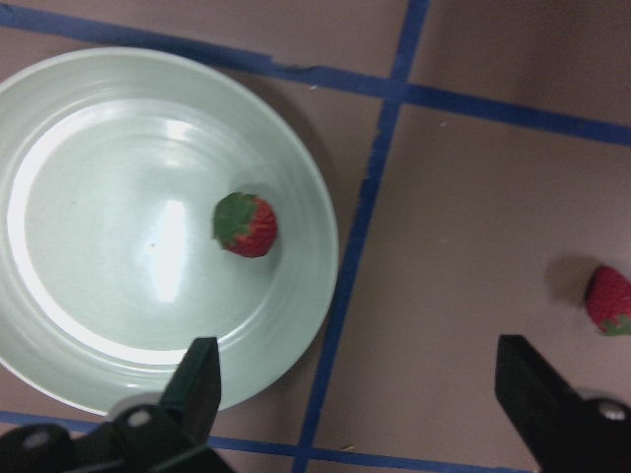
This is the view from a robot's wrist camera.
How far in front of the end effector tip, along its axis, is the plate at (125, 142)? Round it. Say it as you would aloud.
three inches
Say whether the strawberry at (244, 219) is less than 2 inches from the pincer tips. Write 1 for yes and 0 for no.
0
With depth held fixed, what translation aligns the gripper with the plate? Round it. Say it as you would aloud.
four inches left and three inches up
